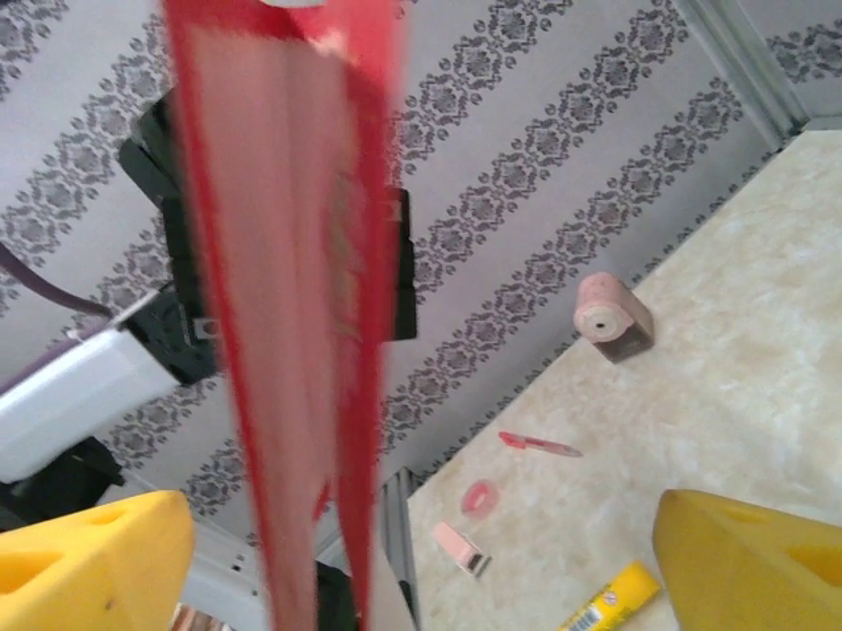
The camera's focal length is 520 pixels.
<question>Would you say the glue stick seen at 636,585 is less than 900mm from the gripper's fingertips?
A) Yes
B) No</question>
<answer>A</answer>
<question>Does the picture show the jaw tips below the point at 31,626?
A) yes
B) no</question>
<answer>B</answer>
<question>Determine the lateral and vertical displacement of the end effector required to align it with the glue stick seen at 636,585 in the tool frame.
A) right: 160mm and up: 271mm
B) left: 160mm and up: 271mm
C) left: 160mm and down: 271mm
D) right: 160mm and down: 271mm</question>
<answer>D</answer>
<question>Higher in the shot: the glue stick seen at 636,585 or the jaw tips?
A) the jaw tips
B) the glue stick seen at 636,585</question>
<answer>A</answer>
